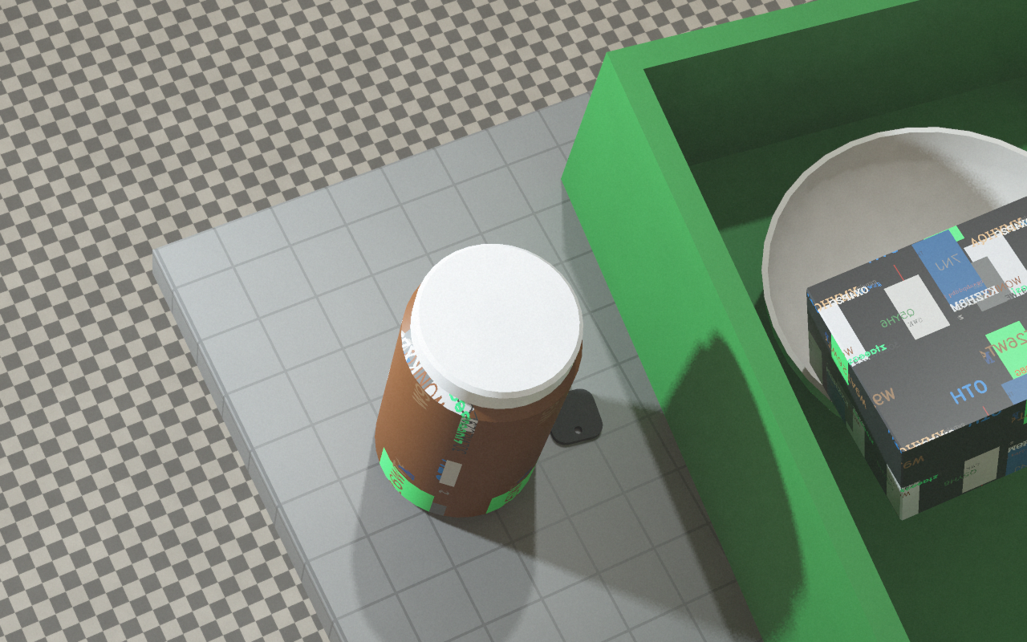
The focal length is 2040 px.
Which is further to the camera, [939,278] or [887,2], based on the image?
[887,2]

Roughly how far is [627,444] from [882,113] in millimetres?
251

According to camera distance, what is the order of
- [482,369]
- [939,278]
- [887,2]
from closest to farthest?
[482,369] → [939,278] → [887,2]

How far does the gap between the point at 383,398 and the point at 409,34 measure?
49.39 inches

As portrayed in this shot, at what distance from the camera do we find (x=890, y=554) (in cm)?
100.0

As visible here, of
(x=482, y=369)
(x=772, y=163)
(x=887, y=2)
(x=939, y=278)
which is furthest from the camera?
(x=772, y=163)

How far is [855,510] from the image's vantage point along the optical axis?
1007mm

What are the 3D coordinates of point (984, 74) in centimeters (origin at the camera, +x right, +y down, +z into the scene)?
(25.7, -13.5, 111.6)

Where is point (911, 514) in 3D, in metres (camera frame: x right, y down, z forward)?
(0.179, 0.087, 0.920)

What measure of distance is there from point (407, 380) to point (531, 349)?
58 mm

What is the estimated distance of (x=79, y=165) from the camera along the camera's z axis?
202.2cm

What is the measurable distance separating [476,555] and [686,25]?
1334 millimetres

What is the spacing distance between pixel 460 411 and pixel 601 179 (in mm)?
194

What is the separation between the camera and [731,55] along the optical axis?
0.981 meters

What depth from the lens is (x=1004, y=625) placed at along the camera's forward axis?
3.257 ft

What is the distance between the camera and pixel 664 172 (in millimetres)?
936

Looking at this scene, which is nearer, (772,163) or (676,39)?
(676,39)

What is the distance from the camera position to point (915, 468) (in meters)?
0.885

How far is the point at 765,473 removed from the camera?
36.09 inches

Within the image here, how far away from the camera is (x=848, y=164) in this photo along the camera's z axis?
1.039 m

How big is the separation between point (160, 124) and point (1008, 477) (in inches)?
48.21

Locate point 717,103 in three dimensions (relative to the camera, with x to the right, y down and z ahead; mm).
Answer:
(102, -109, 1023)
